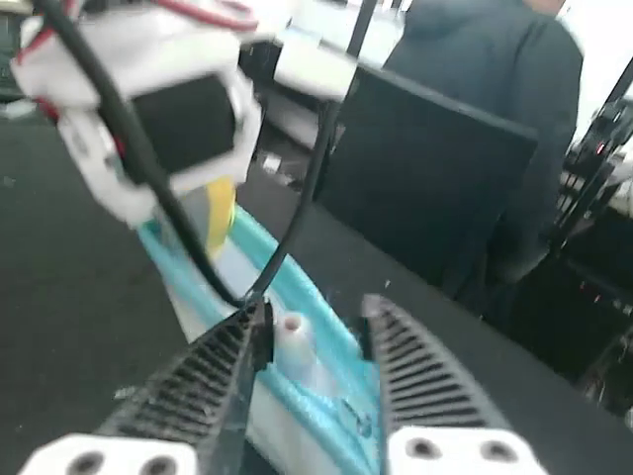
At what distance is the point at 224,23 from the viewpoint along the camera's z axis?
0.100m

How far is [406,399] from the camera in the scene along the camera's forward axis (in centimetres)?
8.8

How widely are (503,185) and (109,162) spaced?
0.592 m

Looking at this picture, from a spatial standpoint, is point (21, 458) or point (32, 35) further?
point (21, 458)

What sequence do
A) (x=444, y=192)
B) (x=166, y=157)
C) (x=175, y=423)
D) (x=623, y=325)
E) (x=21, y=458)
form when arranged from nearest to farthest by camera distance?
1. (x=175, y=423)
2. (x=166, y=157)
3. (x=21, y=458)
4. (x=444, y=192)
5. (x=623, y=325)

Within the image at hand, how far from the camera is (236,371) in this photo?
0.320 feet

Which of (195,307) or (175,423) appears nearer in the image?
(175,423)

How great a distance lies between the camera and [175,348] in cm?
33.9

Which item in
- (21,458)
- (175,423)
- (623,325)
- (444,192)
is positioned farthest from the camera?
(623,325)

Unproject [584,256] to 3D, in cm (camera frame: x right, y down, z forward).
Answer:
(80.1, 7.5, 132.3)

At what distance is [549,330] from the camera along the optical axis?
4.690 feet

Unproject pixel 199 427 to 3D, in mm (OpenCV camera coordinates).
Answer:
(-21, 36, 83)

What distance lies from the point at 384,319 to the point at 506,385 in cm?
34.4

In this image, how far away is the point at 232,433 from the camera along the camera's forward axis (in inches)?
3.64

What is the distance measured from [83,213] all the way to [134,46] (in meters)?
0.394

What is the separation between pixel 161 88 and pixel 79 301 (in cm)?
30.5

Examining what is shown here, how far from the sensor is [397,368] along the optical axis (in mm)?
95

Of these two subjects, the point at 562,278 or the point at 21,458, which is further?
the point at 562,278

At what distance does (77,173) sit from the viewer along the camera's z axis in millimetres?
500

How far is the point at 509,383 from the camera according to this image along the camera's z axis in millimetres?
401

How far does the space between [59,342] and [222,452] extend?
0.941ft

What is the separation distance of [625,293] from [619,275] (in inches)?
2.06

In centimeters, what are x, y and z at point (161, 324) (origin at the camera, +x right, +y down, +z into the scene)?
(-11.8, 7.3, 35.5)
